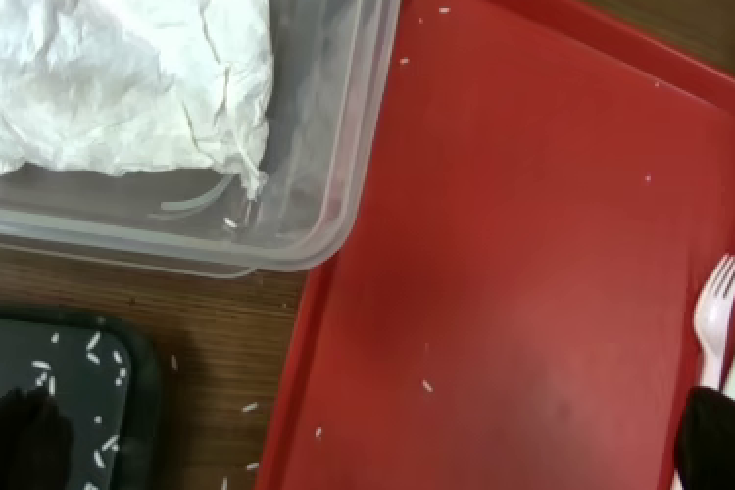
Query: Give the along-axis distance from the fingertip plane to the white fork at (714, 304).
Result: Approximately 220 millimeters.
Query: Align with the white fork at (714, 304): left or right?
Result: Right, as far as I can tell.
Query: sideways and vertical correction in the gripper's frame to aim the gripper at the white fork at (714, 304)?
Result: Go 190 millimeters right and 138 millimeters down.
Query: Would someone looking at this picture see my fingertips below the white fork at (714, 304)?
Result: Yes.
